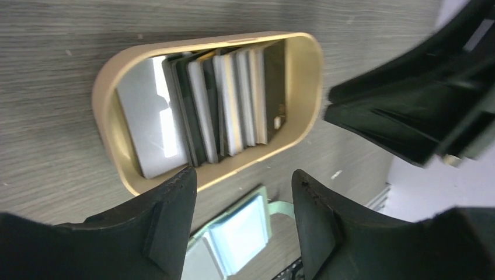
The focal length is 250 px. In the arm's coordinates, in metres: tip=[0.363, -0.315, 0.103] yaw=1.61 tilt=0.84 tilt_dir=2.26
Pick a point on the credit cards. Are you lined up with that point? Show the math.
Credit cards: pixel (222, 105)
Spot straight below the gripper: (189, 140)
Offset right in the image ≈ 0.027 m
Offset up in the image ≈ 0.024 m
Image right, in the arm's axes = (cos(yaw), sin(yaw)) = (cos(1.61), sin(1.61)) = (-0.039, 0.999)
Image up, in the arm's axes = (-sin(yaw), cos(yaw)) = (-0.999, -0.039)
Move = offset right × image right + offset up × image up = 0.027 × (-0.039, 0.999) + 0.024 × (-0.999, -0.039) = (-0.025, 0.026) m
Target = tip + move = (0.363, -0.315) + (-0.025, 0.026) = (0.338, -0.289) m
Length of the move = √((-0.025)² + 0.026²) = 0.036 m
Lined up (within 0.02 m)? 0.036 ≥ 0.02, so no
